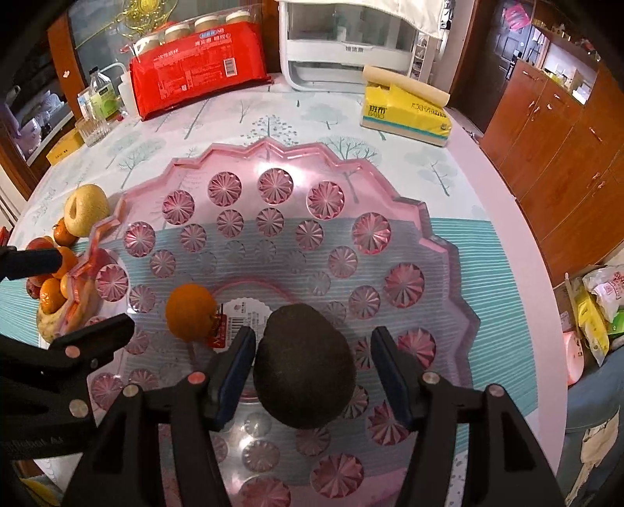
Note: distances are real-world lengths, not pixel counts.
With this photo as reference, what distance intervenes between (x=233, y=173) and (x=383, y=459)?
22.3cm

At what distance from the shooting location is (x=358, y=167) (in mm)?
160

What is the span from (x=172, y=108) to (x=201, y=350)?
0.494 metres

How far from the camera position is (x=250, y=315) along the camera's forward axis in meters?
0.174

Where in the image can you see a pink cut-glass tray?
[273, 150]

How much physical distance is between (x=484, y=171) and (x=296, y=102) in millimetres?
338

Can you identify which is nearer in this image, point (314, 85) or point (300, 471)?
point (300, 471)

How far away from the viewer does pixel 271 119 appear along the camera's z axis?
313 millimetres

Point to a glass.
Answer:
[92,130]

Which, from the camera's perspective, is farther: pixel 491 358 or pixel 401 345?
pixel 491 358

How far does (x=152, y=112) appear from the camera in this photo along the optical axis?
1.113 feet

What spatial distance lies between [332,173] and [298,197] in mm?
34

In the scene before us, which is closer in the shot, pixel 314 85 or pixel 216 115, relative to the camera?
pixel 216 115

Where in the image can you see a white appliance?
(351, 43)

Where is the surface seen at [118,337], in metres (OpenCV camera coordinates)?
(-0.097, 0.034, 0.086)

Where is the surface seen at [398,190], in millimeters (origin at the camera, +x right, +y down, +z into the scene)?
(96, -88, 246)

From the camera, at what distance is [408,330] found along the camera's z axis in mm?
134

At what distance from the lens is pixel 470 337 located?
10.3 cm

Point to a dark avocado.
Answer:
(304, 366)

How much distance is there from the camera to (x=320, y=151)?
0.547 ft

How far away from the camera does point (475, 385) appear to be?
151 millimetres

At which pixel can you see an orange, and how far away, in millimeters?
(190, 312), 142 millimeters
